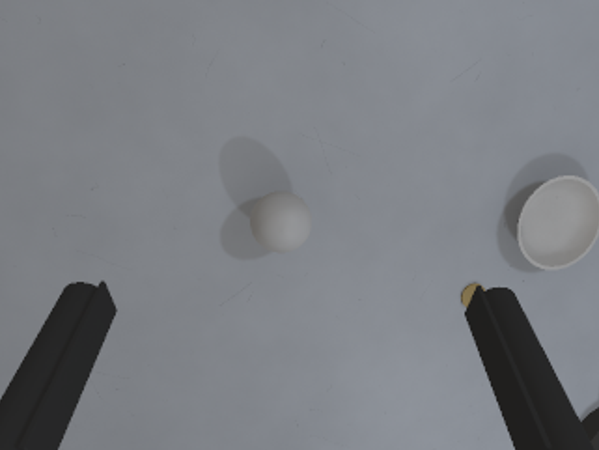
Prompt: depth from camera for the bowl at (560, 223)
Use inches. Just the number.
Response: 13.4

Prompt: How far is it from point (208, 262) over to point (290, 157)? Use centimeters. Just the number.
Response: 9.8

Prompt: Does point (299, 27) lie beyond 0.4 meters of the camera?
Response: Nope

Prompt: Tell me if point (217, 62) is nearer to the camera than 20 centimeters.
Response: Nope

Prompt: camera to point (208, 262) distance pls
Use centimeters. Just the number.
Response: 30.3

